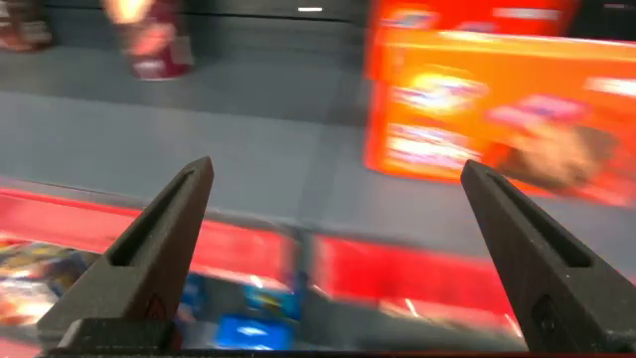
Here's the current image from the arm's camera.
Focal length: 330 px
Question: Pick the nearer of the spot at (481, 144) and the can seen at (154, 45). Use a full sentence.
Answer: Looking at the spot at (481, 144) and the can seen at (154, 45), the camera sits closer to the spot at (481, 144).

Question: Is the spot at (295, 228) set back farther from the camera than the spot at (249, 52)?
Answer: Nope

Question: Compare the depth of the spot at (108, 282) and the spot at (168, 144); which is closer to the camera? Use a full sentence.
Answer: Comparing how far the spot at (108, 282) and the spot at (168, 144) are from the camera, the nearer is the spot at (108, 282).

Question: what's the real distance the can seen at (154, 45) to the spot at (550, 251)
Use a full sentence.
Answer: The 3D distance between the can seen at (154, 45) and the spot at (550, 251) comes to 17.2 in.

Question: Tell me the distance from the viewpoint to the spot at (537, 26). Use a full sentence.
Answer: In this image, the depth of the spot at (537, 26) is roughly 14.8 in.

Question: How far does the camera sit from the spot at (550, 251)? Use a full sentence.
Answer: Looking through the camera, the spot at (550, 251) is about 3.2 in away.

